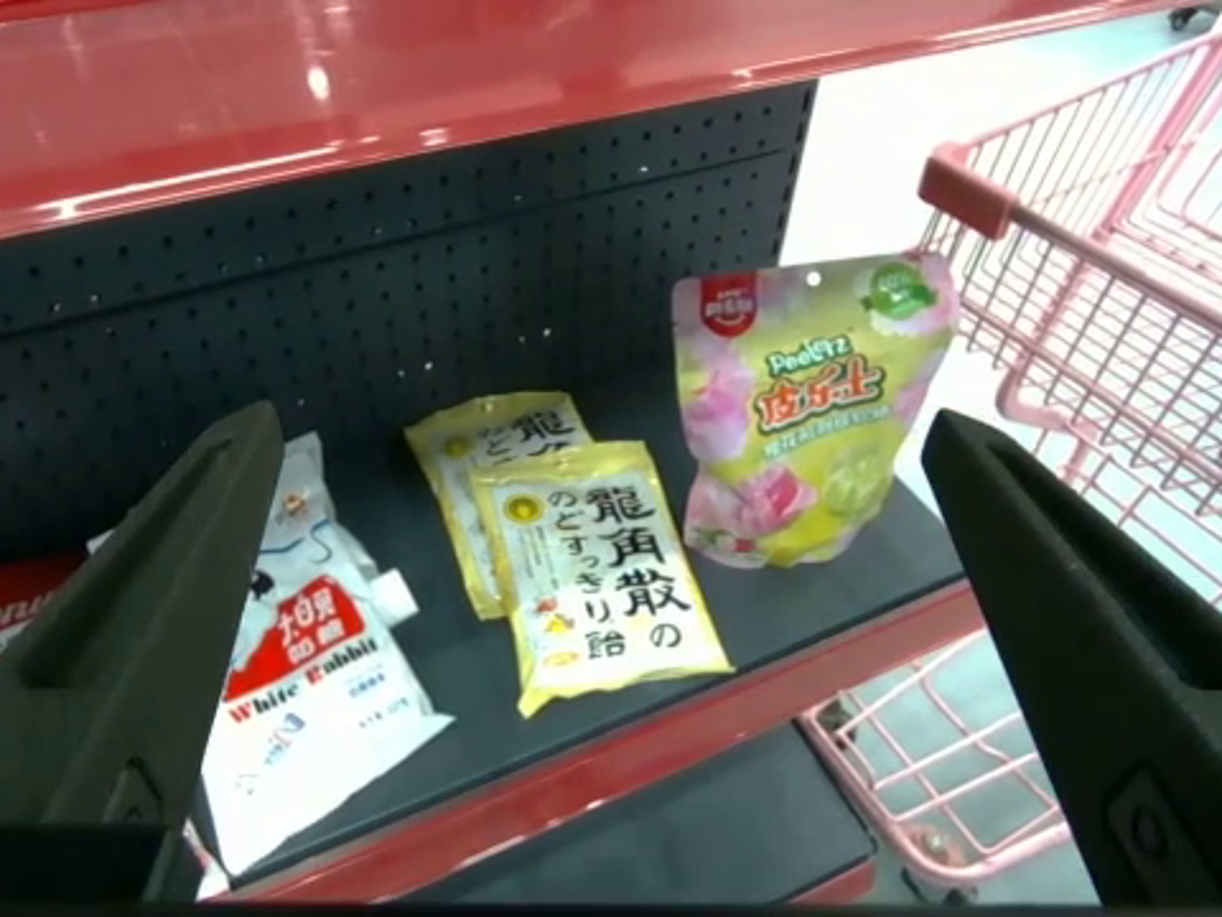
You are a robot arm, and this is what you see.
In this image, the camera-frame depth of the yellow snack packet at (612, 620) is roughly 0.508 m.
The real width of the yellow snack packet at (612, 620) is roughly 0.120 m.
